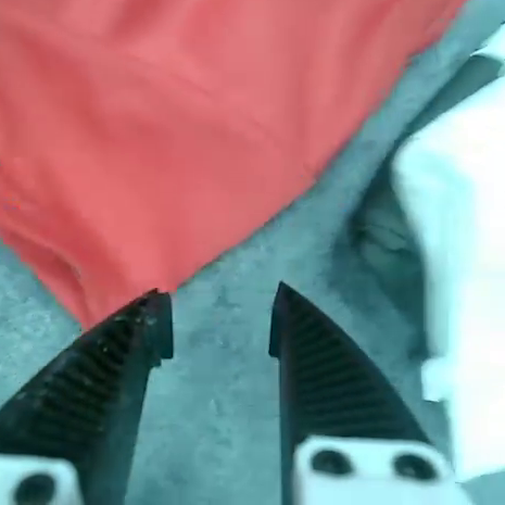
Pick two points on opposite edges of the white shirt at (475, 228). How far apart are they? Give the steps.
Real size ≈ 15.6 cm
Endpoints: (475, 93), (475, 477)
Size in the image = 477 - 93 = 384 px
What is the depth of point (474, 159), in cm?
17.4
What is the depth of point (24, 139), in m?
0.167
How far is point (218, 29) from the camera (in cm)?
18.3
